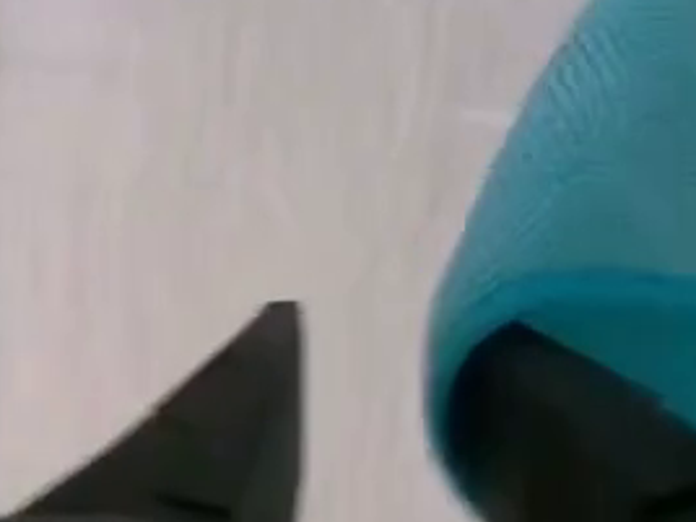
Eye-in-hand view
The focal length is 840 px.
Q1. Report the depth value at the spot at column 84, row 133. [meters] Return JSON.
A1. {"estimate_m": 0.274}

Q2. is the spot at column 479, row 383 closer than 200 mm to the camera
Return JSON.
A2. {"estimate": true}

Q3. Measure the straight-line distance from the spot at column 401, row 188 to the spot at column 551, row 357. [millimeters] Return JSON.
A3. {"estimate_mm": 135}

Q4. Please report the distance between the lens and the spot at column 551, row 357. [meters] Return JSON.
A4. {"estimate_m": 0.089}

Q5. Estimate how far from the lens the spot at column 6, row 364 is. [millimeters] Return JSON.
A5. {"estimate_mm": 316}

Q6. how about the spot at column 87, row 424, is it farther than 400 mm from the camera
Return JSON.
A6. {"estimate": false}

